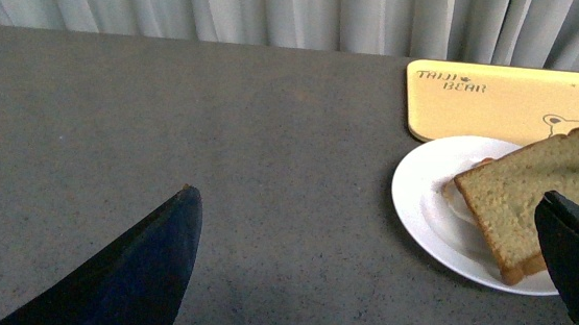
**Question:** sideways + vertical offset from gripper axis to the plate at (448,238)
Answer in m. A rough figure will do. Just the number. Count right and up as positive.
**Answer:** 0.10, -0.23

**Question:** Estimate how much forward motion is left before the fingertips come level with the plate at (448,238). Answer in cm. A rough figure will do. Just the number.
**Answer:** 20

